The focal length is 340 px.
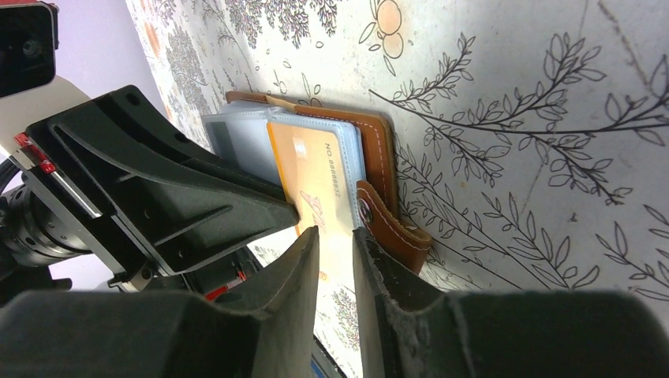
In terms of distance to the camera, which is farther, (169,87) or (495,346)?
(169,87)

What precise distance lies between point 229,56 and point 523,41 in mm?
196

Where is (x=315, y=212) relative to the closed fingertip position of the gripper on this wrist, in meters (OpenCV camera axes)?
(-0.010, -0.009, 0.021)

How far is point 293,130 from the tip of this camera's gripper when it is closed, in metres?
0.050

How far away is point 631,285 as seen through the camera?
72 mm

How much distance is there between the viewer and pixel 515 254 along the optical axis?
0.307 ft

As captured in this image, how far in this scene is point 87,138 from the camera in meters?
0.159

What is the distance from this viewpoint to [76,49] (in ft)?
1.713

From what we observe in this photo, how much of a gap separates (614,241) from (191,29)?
0.303m

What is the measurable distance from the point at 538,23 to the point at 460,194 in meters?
0.049

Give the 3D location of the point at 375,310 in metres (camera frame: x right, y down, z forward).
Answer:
(0.008, 0.024, 0.068)

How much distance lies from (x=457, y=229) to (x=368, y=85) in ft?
0.187

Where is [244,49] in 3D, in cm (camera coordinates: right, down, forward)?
(-5.3, -8.3, 19.6)

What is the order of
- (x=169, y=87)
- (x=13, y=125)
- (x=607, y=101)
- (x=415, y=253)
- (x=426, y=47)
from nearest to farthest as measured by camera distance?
1. (x=607, y=101)
2. (x=426, y=47)
3. (x=415, y=253)
4. (x=13, y=125)
5. (x=169, y=87)

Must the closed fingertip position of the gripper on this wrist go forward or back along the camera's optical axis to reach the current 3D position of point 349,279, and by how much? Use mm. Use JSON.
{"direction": "forward", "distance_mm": 33}

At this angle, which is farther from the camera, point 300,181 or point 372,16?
point 300,181

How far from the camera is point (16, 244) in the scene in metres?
0.205

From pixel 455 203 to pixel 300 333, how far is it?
59 millimetres

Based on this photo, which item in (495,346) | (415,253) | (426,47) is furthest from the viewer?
(415,253)

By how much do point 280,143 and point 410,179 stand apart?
2.94 inches

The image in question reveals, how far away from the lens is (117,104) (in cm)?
17.9

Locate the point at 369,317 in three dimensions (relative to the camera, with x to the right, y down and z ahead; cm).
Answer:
(0.7, 2.9, 7.9)

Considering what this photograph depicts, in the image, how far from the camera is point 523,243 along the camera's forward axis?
9.0 cm

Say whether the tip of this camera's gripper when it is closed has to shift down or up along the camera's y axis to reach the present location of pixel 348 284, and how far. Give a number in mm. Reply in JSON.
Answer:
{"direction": "down", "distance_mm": 33}

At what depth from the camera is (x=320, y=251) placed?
0.188m

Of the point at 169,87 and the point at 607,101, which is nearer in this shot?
the point at 607,101

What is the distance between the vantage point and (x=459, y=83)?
8.8 centimetres
